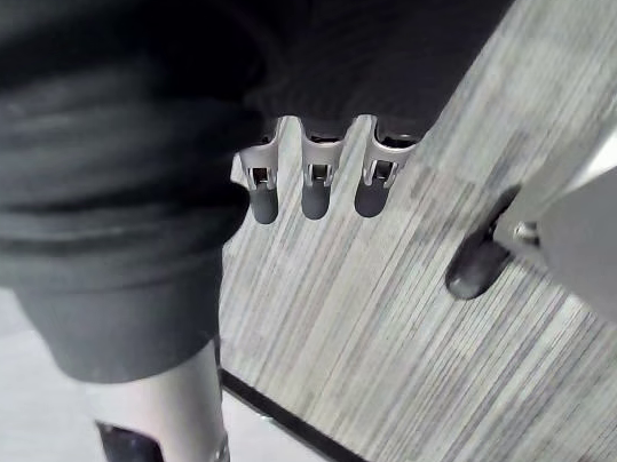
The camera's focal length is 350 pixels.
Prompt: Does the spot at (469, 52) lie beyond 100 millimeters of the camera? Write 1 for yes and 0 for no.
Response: 0

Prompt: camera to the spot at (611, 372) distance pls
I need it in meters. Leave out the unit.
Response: 0.506

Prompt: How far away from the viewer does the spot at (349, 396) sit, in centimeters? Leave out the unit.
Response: 63.4

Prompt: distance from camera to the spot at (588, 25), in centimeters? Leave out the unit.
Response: 49.2

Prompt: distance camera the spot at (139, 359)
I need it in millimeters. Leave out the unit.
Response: 59

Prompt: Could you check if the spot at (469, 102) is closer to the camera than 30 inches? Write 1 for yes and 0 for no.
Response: 1

